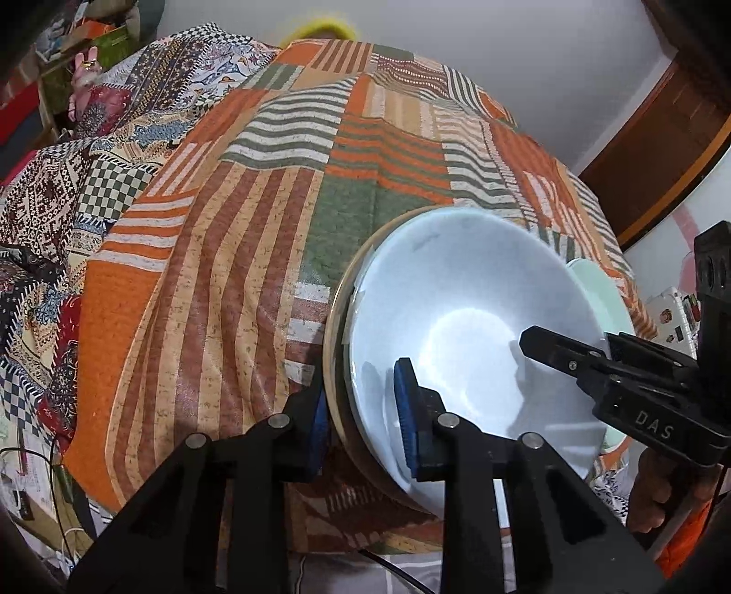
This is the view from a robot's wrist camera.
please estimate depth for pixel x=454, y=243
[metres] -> 0.137m
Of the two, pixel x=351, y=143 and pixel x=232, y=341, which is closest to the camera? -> pixel x=232, y=341
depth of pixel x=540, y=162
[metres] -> 0.322m
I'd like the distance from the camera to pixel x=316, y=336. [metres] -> 0.148m
